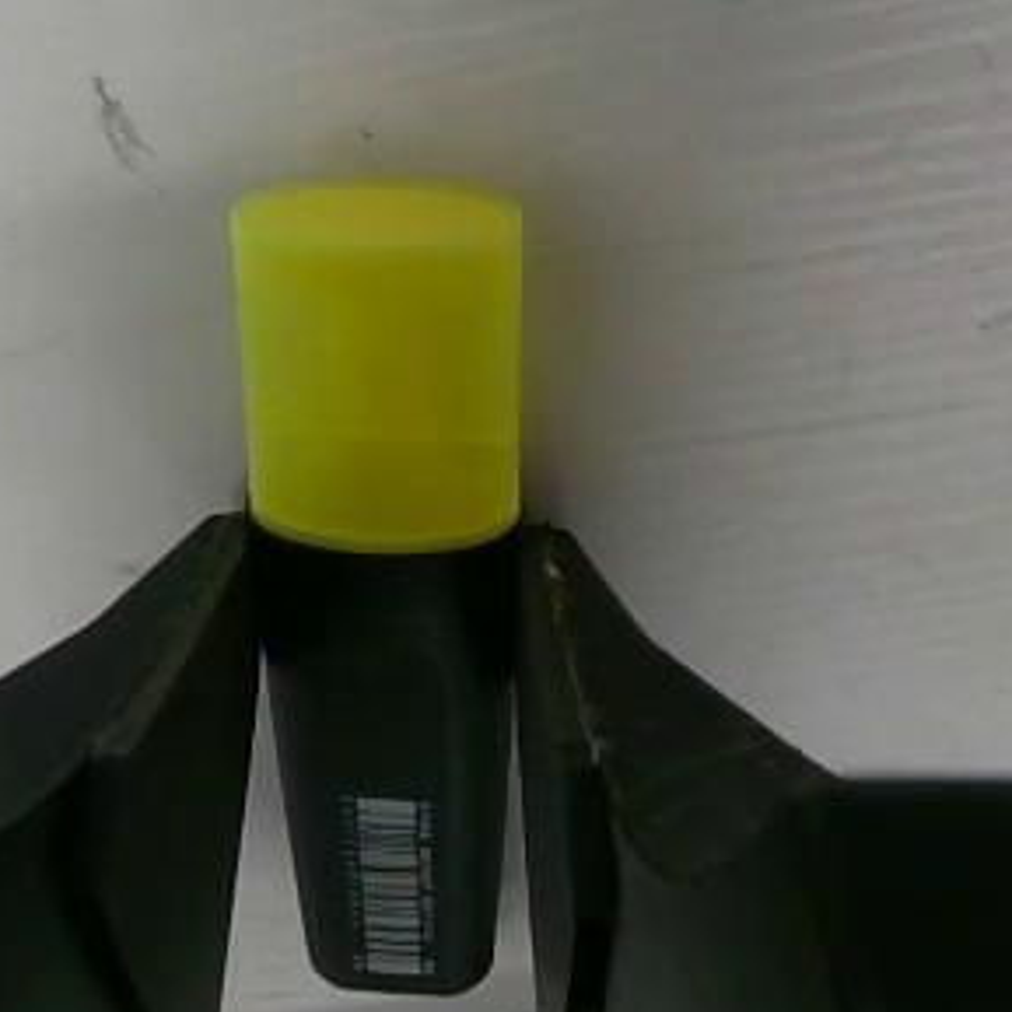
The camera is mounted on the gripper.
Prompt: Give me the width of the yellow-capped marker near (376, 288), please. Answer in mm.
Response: About 26 mm across.

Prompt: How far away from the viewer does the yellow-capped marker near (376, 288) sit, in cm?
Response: Looks like 11.9 cm.

